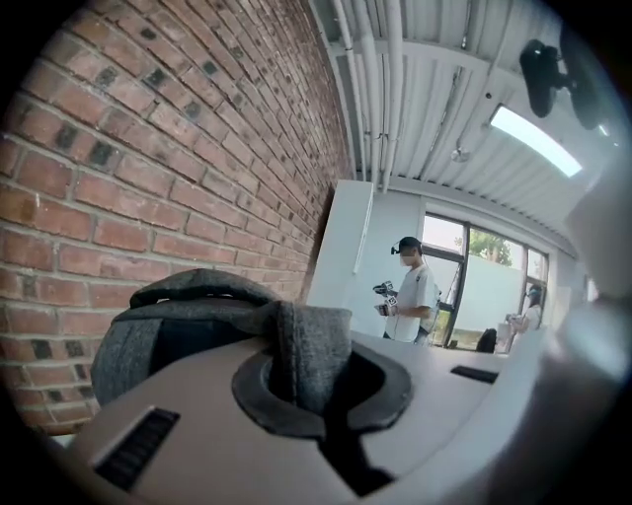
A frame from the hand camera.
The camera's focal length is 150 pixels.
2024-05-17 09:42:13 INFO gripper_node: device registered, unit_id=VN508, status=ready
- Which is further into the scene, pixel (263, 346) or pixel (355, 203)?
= pixel (355, 203)
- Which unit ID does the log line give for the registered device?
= The unit ID in the log line is VN508.
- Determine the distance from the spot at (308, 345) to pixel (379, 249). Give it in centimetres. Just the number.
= 217.2
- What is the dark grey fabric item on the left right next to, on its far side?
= A brick wall
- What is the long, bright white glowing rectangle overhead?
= It is a ceiling light.
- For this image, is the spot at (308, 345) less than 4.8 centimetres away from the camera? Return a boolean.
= False
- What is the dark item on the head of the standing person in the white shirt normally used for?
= Shading the face from the sun
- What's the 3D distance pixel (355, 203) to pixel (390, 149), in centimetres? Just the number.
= 84.6
